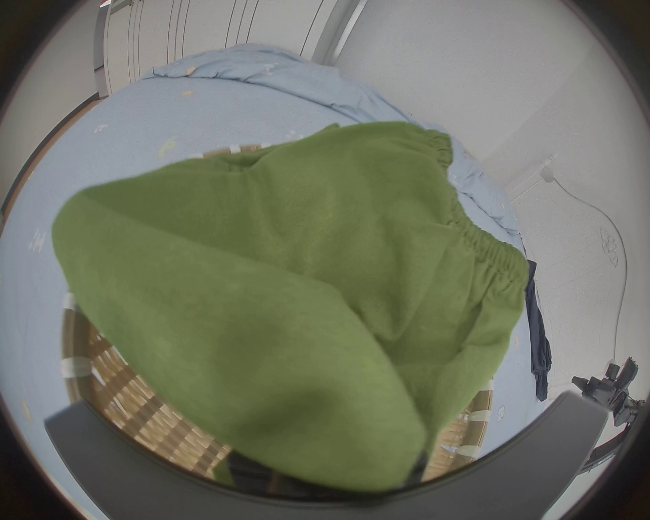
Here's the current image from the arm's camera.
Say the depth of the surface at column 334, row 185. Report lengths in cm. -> 9.2 cm
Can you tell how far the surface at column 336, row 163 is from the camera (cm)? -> 9.4 cm
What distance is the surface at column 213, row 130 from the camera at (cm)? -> 20.0 cm
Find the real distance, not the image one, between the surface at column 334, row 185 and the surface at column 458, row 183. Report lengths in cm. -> 58.3 cm
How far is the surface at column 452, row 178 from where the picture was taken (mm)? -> 444 mm
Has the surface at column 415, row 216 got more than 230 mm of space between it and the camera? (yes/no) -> No
